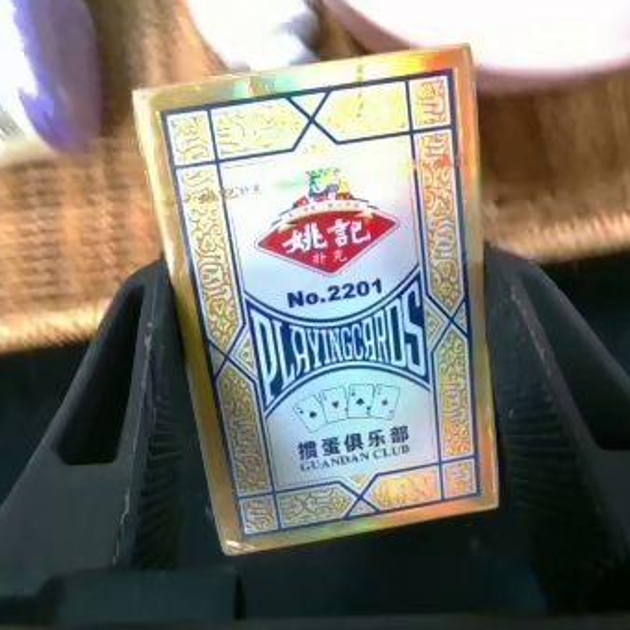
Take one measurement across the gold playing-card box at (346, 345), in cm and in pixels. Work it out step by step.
Actual size ~ 8.9 cm
Edges: (299, 67), (378, 529)
Size in pixels = sqrt((378 - 299)**2 + (529 - 67)**2) = 469 px
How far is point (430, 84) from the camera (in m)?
0.102
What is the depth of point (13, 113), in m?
0.182
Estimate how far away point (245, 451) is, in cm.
11.4
